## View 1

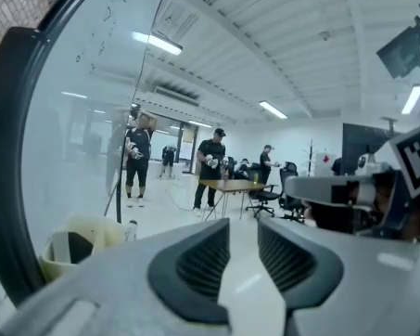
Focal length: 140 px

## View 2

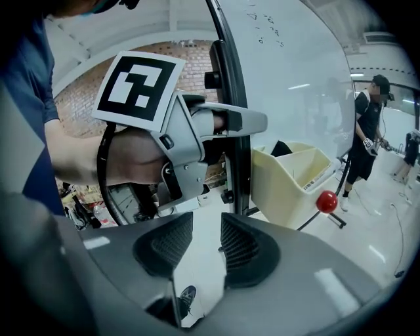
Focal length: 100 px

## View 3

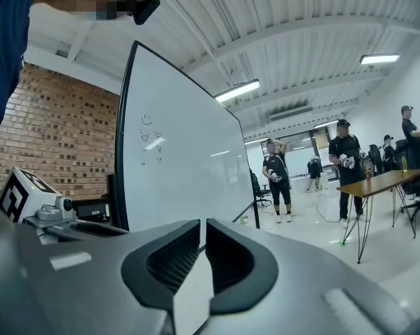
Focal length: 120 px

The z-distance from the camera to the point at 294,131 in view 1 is 11.2 ft.
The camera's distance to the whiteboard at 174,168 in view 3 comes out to 1.4 ft.
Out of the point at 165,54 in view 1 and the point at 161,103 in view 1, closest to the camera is the point at 165,54 in view 1.
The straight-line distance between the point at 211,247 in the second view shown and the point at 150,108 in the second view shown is 3.3 ft.
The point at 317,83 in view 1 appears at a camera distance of 5.9 ft.
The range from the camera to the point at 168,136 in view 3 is 1.3 ft.
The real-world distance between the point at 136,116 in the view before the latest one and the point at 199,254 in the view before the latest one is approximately 3.2 ft.
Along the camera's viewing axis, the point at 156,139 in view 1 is 15.0 ft out.
